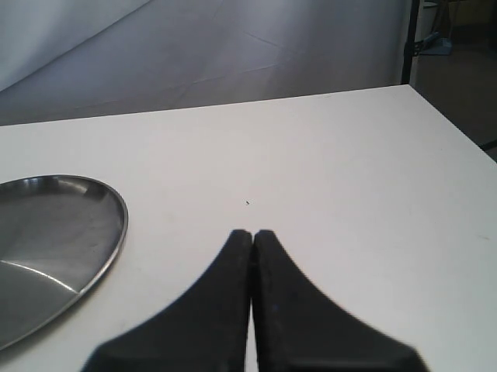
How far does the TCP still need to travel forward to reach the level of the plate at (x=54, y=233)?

About 10.1 in along the axis.

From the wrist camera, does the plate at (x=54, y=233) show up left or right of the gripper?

It's left for the plate at (x=54, y=233).

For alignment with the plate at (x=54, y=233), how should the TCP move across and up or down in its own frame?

The gripper should go 7.9 in left and 5.1 in down.

